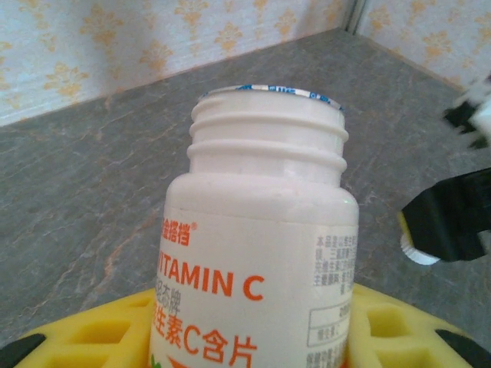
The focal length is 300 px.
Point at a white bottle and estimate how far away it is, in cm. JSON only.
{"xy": [259, 229], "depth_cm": 5.4}
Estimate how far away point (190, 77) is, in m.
0.53
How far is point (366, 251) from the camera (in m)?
0.33
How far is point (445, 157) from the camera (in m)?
0.44
